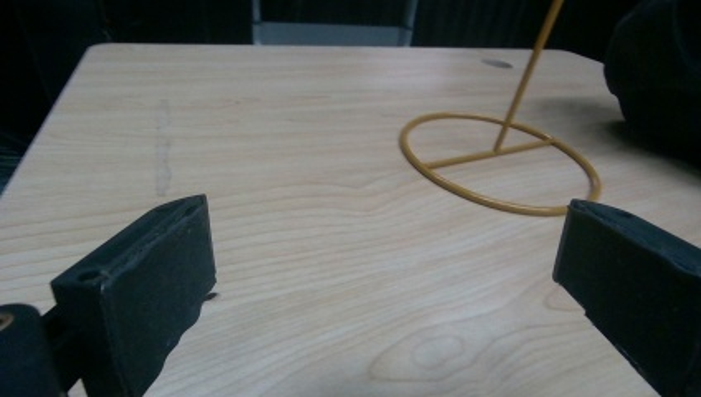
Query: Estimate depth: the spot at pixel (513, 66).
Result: 0.553m
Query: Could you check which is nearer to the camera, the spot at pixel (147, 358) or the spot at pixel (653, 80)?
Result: the spot at pixel (147, 358)
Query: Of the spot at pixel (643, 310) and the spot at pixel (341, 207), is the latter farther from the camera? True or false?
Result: true
